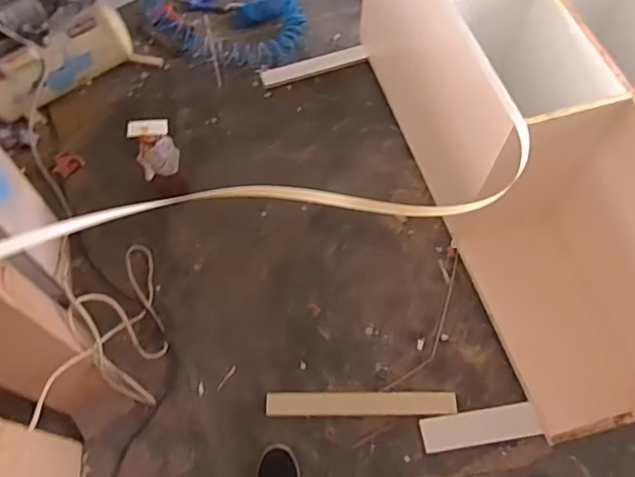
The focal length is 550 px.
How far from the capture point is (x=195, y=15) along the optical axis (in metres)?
2.011

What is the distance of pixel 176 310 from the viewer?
153.5 cm

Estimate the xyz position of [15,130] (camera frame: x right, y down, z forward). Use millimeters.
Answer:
(-982, -351, 1746)

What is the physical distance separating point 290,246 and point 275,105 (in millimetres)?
517

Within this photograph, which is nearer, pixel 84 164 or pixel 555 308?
pixel 555 308

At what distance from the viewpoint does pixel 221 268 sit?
1.601m

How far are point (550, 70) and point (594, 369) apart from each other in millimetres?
697

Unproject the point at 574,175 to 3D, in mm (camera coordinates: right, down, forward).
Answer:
(592, -148, 1299)

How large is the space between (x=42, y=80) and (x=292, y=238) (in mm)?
937

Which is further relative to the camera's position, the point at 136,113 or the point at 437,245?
the point at 136,113

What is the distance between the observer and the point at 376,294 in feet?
5.027

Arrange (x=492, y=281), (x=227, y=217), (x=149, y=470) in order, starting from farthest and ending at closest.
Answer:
(x=227, y=217) → (x=492, y=281) → (x=149, y=470)

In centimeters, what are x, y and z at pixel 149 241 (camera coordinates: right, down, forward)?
(-49.2, 0.8, 159.5)

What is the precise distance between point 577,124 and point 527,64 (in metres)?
0.198

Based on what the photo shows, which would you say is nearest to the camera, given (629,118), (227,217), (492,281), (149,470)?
(629,118)

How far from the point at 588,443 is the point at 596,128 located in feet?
2.402

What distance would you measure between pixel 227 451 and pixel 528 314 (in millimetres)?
831

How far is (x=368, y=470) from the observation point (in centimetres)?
135.8

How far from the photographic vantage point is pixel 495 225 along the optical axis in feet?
4.806

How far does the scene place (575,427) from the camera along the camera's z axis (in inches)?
51.41

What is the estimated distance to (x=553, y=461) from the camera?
52.75 inches

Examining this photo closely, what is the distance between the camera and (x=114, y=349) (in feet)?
4.534

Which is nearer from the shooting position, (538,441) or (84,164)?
(538,441)
